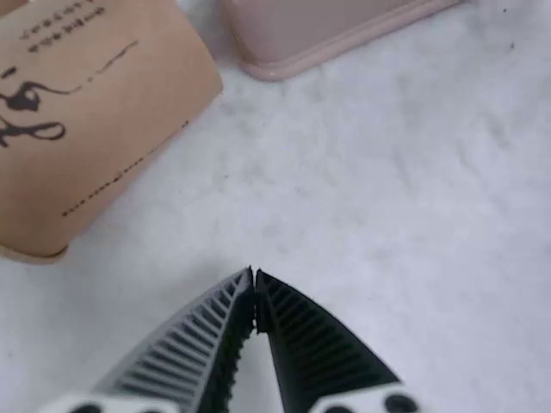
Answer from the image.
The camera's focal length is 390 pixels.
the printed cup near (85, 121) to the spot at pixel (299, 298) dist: 99 mm
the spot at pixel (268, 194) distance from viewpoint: 187 mm
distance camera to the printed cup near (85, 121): 144 mm
